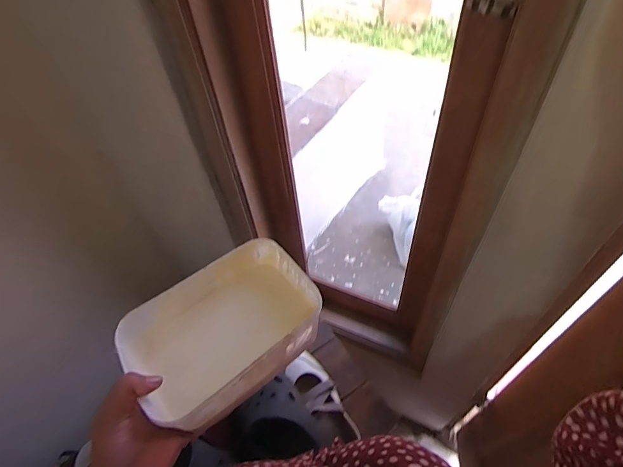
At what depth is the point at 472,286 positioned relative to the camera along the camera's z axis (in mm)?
586

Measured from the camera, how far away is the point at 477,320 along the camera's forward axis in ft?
2.044

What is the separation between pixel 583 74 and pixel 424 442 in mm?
1192

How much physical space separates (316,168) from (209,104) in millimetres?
842

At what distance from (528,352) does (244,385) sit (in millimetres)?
569

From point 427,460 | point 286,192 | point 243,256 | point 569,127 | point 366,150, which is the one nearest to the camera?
point 427,460

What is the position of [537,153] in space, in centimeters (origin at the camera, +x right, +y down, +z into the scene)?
(23.4, -8.3, 36.1)

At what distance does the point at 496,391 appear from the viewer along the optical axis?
82.3cm

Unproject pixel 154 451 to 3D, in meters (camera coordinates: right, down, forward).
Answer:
(-0.142, 0.200, 0.351)

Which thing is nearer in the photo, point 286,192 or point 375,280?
point 286,192

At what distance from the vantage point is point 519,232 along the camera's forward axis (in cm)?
44.7

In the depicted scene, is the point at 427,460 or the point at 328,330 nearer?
the point at 427,460

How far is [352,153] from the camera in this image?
1.601m

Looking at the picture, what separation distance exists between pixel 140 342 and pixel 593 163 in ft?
1.655

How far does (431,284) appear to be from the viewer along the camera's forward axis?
2.115 ft

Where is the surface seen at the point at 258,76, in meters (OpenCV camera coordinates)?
(-0.082, -0.248, 0.593)

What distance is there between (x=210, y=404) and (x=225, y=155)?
0.425 meters

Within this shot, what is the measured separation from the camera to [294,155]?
1267 mm

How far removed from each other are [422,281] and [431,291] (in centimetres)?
4.9

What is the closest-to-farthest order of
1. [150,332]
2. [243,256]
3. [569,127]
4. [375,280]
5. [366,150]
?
1. [569,127]
2. [150,332]
3. [243,256]
4. [375,280]
5. [366,150]

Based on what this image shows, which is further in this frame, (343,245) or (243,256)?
(343,245)

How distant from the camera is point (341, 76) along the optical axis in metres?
1.489

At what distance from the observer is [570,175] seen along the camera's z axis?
14.19 inches
